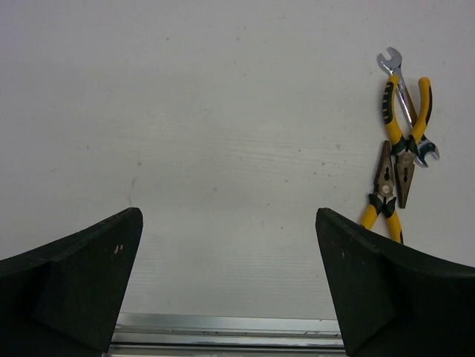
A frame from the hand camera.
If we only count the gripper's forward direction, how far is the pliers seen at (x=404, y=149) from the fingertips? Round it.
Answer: About 17 cm
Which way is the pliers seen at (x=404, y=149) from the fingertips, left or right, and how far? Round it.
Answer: Right: 21 cm
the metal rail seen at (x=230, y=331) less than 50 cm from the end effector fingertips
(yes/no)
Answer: Yes
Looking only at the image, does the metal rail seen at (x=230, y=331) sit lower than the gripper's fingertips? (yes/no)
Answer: Yes
